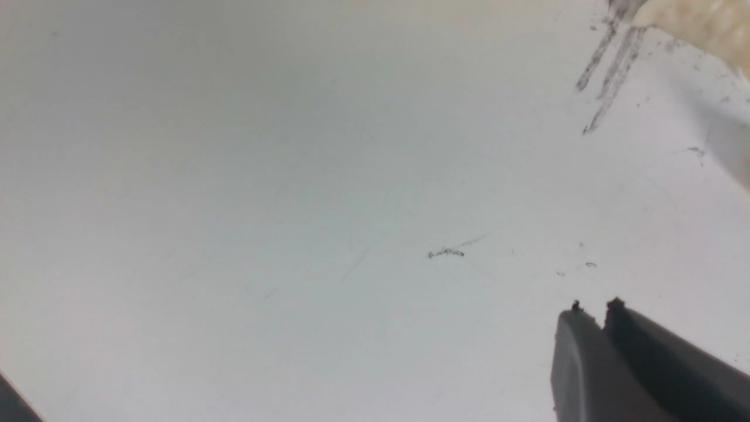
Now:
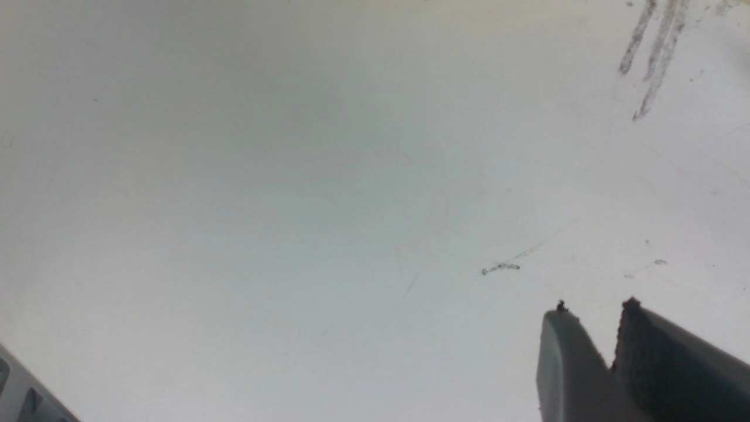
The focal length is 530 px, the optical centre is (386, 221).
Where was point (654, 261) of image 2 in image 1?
[585, 263]
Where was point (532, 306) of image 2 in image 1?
[475, 293]
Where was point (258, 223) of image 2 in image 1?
[212, 182]
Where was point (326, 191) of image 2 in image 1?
[286, 160]
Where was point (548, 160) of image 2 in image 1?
[502, 159]
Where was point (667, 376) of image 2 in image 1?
on the gripper
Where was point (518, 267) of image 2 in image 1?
[462, 254]
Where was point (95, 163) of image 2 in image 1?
[44, 98]
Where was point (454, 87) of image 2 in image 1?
[424, 78]
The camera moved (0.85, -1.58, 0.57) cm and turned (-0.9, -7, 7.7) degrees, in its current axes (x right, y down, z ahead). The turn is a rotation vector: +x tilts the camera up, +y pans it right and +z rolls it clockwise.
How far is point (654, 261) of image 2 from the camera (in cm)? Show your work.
In image 1: (585, 263)
Lens distortion: small
Without the rotation = (585, 263) rotated by (0.9, 7, -7.7) degrees = (666, 224)
Parallax in y = 224 - 261 = -37 px
Pixels from centre = 224 - 221 = 3 px
Depth = (focal length * move down - pixels from centre * move ahead) / parallax = (530 * (-1.58) - 3 * 0.57) / (-37) = (-837.4 - 1.71) / (-37) = -839.11 / (-37) = 22.7 cm
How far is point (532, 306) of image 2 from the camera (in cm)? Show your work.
In image 1: (475, 293)
Lens distortion: small
Without the rotation = (475, 293) rotated by (0.9, 7, -7.7) degrees = (552, 269)
Parallax in y = 269 - 306 = -37 px
Pixels from centre = 269 - 221 = 48 px
Depth = (focal length * move down - pixels from centre * move ahead) / parallax = (530 * (-1.58) - 48 * 0.57) / (-37) = (-837.4 - 27.36) / (-37) = -864.76 / (-37) = 23.4 cm
